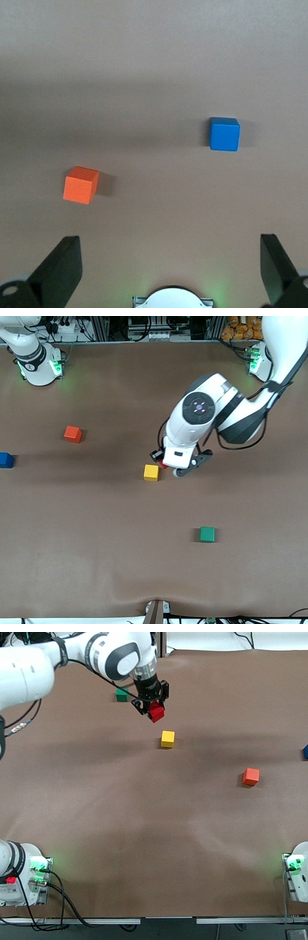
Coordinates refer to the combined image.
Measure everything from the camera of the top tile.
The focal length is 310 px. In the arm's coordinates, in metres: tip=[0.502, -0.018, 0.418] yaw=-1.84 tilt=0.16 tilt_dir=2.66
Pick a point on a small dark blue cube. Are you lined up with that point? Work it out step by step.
Small dark blue cube: pixel (225, 134)
Spot straight below the gripper: (190, 99)
Gap right in the picture ~ 0.062 m
Gap up in the picture ~ -0.053 m
Picture right, in the arm's axes = (cos(yaw), sin(yaw)) = (cos(-1.84), sin(-1.84)) = (-0.266, -0.964)
Picture up, in the arm's axes = (-sin(yaw), cos(yaw)) = (0.964, -0.266)
Move = gap right * picture right + gap up * picture up = 0.062 * (-0.266, -0.964) + (-0.053) * (0.964, -0.266) = (-0.068, -0.046) m
New position = tip + move = (0.502, -0.018) + (-0.068, -0.046) = (0.434, -0.064) m
Length of the move = sqrt((-0.068)**2 + (-0.046)**2) = 0.082 m
Lined up (within 0.02 m)? 0.082 >= 0.02, so no
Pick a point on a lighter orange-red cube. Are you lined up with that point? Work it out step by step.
Lighter orange-red cube: pixel (80, 183)
Spot straight below the gripper: (190, 99)
Gap right in the picture ~ -0.205 m
Gap up in the picture ~ -0.150 m
Picture right, in the arm's axes = (cos(yaw), sin(yaw)) = (cos(-1.84), sin(-1.84)) = (-0.266, -0.964)
Picture up, in the arm's axes = (-sin(yaw), cos(yaw)) = (0.964, -0.266)
Move = gap right * picture right + gap up * picture up = -0.205 * (-0.266, -0.964) + (-0.150) * (0.964, -0.266) = (-0.090, 0.238) m
New position = tip + move = (0.502, -0.018) + (-0.090, 0.238) = (0.412, 0.220) m
Length of the move = sqrt((-0.090)**2 + 0.238**2) = 0.254 m
Lined up (within 0.02 m)? 0.254 >= 0.02, so no
